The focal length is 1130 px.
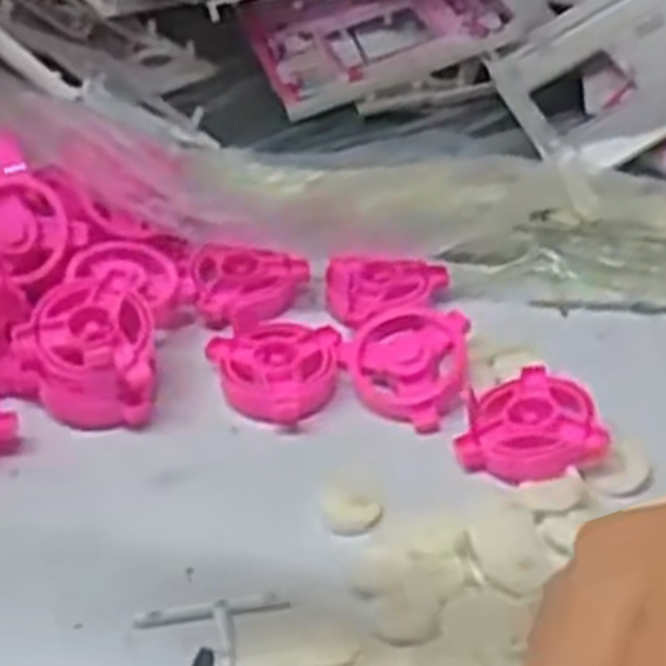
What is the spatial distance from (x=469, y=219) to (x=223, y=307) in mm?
125

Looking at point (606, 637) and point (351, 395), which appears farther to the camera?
point (351, 395)

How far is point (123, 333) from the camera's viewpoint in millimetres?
456

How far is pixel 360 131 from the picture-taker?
0.630 m

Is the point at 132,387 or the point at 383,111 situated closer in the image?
the point at 132,387

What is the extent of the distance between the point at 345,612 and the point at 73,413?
0.145 meters

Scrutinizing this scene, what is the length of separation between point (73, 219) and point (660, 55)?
0.313 metres

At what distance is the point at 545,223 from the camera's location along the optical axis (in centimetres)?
53.7

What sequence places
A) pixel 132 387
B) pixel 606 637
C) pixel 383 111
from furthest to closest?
pixel 383 111, pixel 132 387, pixel 606 637

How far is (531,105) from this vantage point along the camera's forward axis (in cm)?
63.5

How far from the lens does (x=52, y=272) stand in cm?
49.5

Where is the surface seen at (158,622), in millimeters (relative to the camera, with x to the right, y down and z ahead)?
(-58, 97, 371)

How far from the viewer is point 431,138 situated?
616 mm

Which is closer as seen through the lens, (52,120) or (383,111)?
(52,120)

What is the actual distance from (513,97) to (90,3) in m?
0.280

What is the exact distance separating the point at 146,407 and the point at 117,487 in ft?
0.125

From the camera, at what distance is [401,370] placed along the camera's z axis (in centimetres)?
45.7

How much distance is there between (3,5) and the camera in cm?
62.2

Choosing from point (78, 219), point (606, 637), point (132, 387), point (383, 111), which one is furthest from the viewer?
point (383, 111)

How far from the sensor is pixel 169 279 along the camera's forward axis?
0.492 metres

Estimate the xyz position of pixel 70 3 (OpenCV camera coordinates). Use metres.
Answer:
(-0.166, -0.207, 0.724)

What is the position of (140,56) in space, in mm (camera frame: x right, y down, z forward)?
(-122, -174, 723)

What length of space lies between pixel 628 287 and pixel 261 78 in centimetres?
26.6
